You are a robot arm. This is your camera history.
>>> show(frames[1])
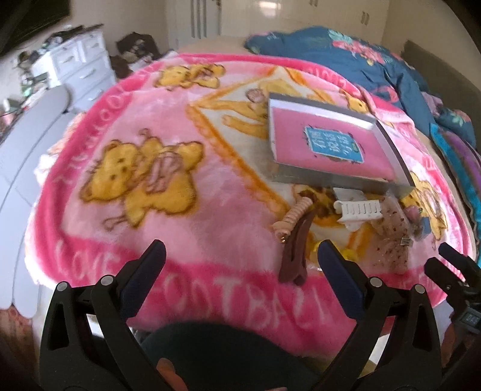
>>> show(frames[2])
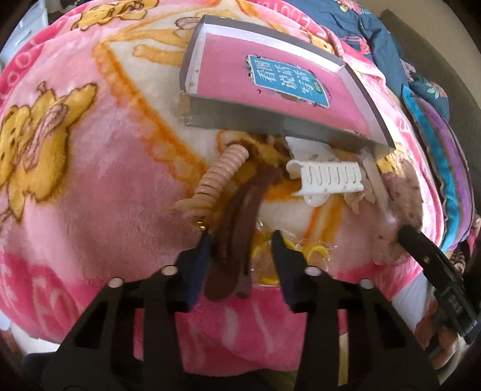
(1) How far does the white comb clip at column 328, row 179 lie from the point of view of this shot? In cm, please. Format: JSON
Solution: {"value_cm": 13.6}
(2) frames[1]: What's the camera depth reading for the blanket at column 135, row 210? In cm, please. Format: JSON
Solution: {"value_cm": 22.5}
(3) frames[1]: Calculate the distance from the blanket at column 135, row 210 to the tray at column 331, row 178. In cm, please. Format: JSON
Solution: {"value_cm": 28.1}
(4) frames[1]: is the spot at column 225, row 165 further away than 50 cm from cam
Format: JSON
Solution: {"value": false}
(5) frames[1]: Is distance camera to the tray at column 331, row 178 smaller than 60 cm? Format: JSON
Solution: {"value": true}
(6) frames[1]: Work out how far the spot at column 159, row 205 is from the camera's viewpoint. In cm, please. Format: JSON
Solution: {"value_cm": 22.3}
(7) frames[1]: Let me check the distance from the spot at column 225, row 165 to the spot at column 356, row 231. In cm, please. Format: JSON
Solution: {"value_cm": 22.0}
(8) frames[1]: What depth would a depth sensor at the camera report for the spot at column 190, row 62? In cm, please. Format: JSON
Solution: {"value_cm": 51.3}
